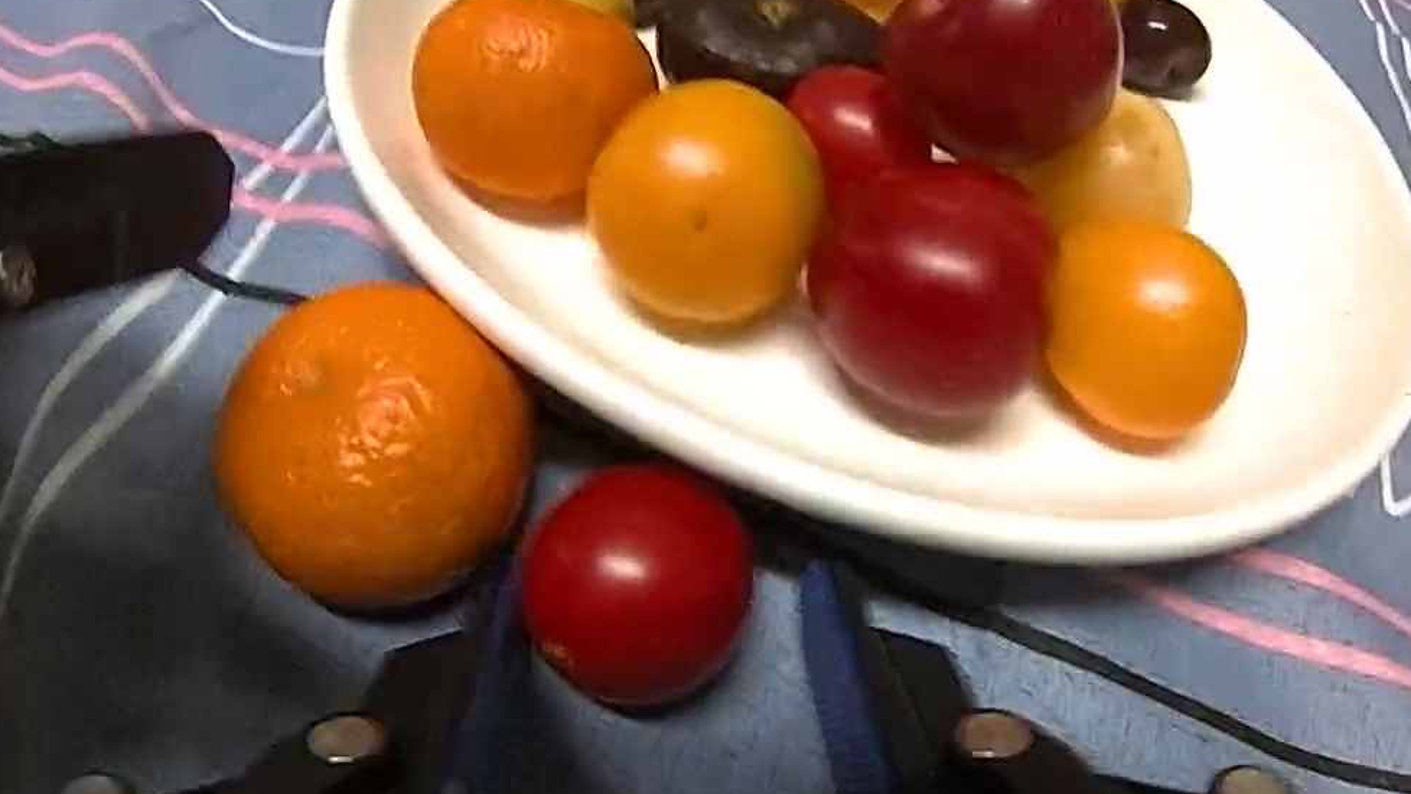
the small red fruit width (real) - 2.9 centimetres
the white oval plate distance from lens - 17.0 centimetres
